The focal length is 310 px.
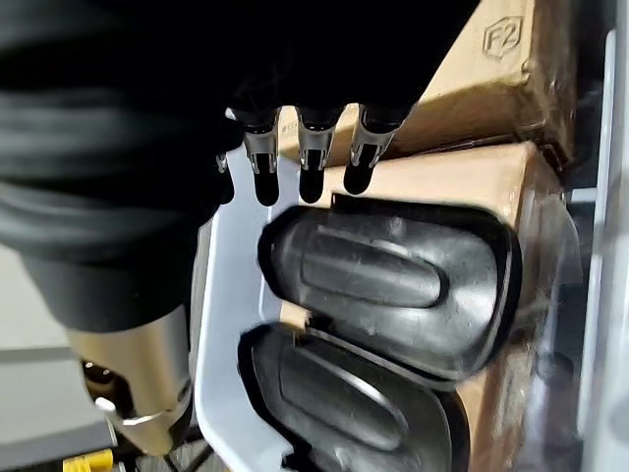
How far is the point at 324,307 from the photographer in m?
0.32

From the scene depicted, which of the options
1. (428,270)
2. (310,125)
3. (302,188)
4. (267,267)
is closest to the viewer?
(310,125)

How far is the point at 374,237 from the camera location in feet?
0.94

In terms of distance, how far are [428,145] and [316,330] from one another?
23.5 cm

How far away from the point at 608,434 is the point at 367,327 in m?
0.19

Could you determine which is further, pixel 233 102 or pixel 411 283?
pixel 411 283

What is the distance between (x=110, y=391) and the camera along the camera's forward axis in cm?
7.2

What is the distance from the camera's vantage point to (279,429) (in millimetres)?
351

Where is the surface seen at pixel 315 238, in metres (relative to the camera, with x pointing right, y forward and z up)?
(0.018, 0.336, 0.014)

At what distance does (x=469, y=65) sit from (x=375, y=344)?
239 millimetres

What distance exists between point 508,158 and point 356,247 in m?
0.14

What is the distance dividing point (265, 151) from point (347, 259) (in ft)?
0.59

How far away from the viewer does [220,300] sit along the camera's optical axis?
0.40m

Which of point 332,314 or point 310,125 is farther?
point 332,314

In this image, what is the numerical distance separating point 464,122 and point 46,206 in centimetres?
32.0

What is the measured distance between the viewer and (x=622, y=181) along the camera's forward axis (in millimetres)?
233

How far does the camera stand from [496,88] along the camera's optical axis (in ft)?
0.76

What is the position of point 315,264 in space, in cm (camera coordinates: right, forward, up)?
(1.7, 33.0, -1.4)

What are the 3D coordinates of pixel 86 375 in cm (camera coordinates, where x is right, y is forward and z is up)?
(-4.7, 6.9, -2.8)

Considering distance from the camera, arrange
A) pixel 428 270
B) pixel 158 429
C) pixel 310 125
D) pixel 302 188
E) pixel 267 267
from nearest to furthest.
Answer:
1. pixel 158 429
2. pixel 310 125
3. pixel 302 188
4. pixel 428 270
5. pixel 267 267

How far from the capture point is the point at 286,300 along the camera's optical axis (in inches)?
14.02

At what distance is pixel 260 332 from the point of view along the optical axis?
0.39 metres
